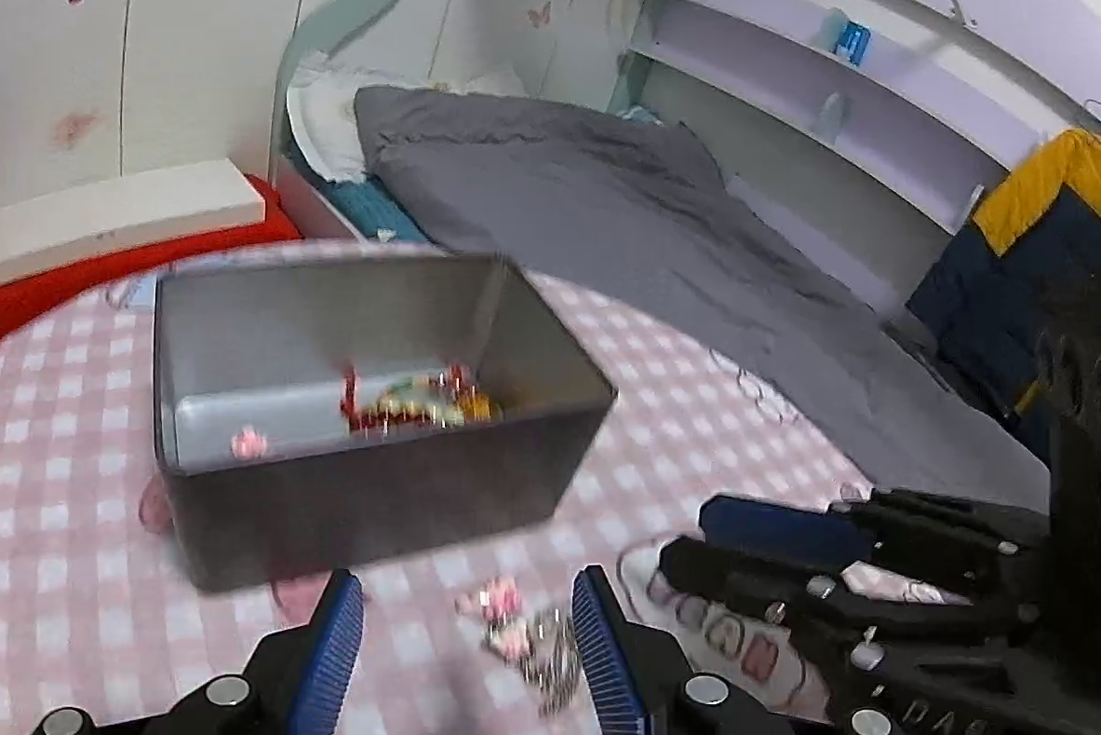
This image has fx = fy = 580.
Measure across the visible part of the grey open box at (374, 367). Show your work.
True size ~ 11.4 cm
Opposite edges: (351, 251), (411, 555)
Size in the image = sqrt((411 - 351)**2 + (555 - 251)**2) = 310 px
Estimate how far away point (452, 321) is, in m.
0.251
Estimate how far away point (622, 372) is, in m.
0.317
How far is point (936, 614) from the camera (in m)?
0.094
